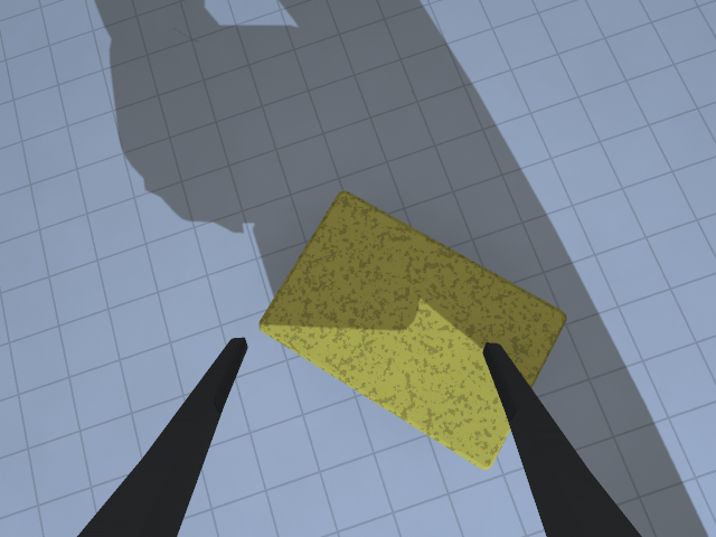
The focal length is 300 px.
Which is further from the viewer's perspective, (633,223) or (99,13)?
(99,13)

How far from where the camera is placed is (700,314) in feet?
0.478

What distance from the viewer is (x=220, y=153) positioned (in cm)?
16.5

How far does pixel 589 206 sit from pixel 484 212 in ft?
0.172

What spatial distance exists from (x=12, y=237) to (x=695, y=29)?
15.27 inches

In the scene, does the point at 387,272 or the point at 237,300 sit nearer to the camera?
the point at 387,272

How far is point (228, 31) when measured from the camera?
0.573 ft

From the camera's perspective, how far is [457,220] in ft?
0.511

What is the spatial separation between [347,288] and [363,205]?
0.113 feet

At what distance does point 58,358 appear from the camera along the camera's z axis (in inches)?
6.10

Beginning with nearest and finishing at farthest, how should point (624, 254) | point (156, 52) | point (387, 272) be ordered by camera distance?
1. point (387, 272)
2. point (624, 254)
3. point (156, 52)

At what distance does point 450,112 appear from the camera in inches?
6.43

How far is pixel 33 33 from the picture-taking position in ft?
0.589

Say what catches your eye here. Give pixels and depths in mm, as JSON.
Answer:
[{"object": "sponge", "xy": [411, 324], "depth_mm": 117}]

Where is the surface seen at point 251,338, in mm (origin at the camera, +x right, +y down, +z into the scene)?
(-54, 35, 152)

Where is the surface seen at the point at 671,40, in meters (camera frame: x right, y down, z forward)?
(0.170, -0.123, 0.164)

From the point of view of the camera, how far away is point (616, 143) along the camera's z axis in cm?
15.8

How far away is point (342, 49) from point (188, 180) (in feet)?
0.371
